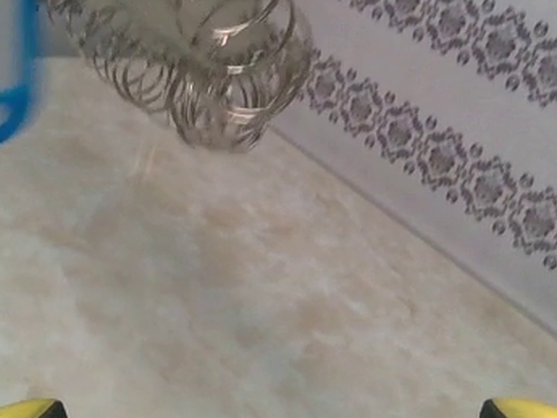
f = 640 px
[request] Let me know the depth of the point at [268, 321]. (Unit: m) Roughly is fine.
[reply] 0.47 m
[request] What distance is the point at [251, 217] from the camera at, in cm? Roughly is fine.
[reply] 59 cm
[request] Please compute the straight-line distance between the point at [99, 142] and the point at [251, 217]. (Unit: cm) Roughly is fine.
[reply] 17 cm
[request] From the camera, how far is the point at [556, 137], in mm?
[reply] 601 mm
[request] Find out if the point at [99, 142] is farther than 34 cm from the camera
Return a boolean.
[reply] True
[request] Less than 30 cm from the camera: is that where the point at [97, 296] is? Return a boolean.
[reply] False
